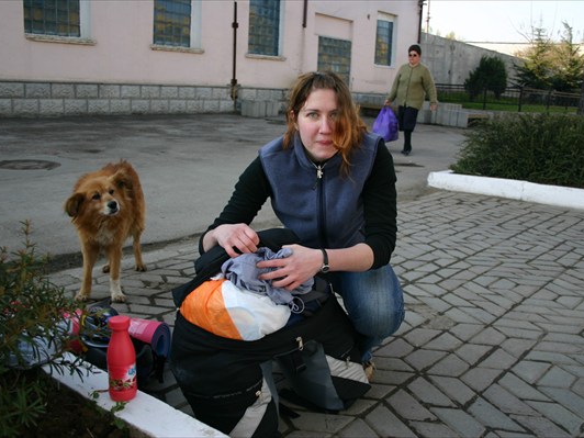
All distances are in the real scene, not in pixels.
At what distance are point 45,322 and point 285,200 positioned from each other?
140 centimetres

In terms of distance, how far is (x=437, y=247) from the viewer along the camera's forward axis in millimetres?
5897

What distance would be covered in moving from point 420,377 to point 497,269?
2304 millimetres

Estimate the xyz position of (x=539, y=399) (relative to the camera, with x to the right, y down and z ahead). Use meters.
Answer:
(1.29, 0.94, 3.16)

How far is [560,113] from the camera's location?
9.57 meters

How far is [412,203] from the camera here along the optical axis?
7981 mm

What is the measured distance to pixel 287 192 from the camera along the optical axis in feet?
9.97

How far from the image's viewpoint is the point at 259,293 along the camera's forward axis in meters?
2.53

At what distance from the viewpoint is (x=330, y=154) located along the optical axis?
2.94 m

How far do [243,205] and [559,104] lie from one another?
21.5 meters

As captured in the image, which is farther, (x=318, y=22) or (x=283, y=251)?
(x=318, y=22)

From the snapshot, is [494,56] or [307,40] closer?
[307,40]

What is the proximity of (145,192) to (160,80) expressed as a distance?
10.3 metres

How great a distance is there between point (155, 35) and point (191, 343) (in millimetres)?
15785

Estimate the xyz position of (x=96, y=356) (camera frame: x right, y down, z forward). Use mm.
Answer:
(-905, 634, 2833)

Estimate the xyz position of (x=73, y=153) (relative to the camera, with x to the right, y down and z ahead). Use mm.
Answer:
(-3533, -1063, 9901)

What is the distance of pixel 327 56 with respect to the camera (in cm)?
2293

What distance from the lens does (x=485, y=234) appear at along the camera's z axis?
21.5 feet

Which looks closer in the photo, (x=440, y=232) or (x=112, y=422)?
(x=112, y=422)

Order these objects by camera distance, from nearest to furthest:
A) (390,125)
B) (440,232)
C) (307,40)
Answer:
(440,232)
(390,125)
(307,40)

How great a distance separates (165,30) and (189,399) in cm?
1603

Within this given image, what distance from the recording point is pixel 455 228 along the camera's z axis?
6.71 metres

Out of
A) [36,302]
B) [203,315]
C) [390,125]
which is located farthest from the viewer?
[390,125]
